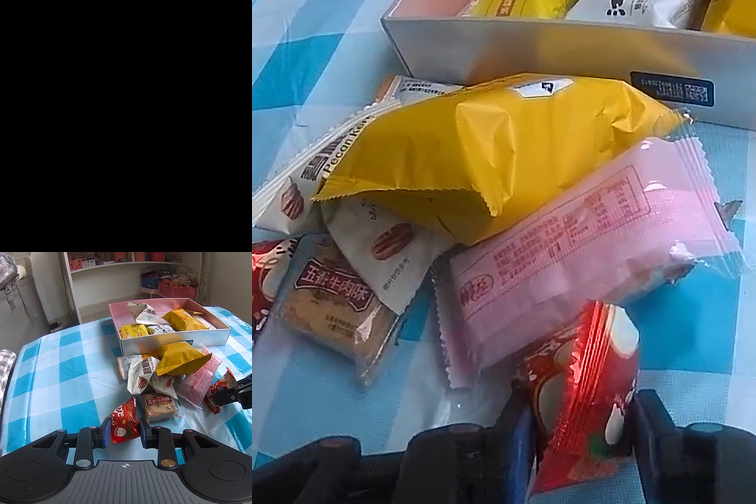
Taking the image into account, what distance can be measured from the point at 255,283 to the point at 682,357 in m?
0.159

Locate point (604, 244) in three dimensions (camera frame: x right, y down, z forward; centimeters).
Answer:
(2.7, -0.2, 15.6)

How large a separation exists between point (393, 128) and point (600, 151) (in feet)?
0.220

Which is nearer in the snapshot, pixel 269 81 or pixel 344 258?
pixel 344 258

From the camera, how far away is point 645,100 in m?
0.195

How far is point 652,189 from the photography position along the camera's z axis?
0.509 feet

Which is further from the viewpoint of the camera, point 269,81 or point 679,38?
point 269,81

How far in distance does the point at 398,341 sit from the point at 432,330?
0.013 metres

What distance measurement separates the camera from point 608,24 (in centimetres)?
19.3

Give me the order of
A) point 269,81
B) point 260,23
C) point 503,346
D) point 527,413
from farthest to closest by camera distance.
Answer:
point 260,23 → point 269,81 → point 503,346 → point 527,413

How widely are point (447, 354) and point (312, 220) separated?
69mm

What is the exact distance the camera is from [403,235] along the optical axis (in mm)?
198

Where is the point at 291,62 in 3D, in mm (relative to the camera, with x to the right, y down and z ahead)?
(-129, -112, 319)

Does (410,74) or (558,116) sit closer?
(558,116)

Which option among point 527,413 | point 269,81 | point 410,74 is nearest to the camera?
point 527,413

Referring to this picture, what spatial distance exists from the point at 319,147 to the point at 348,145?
18mm

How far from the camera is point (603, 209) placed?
0.160m

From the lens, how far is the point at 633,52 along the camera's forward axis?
0.198 meters

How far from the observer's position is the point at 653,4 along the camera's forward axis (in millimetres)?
219

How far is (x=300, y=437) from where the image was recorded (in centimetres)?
20.0

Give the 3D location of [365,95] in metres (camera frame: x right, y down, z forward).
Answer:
(-0.071, -0.079, 0.283)

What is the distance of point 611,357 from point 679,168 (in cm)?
6.6

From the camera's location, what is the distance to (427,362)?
0.658 ft
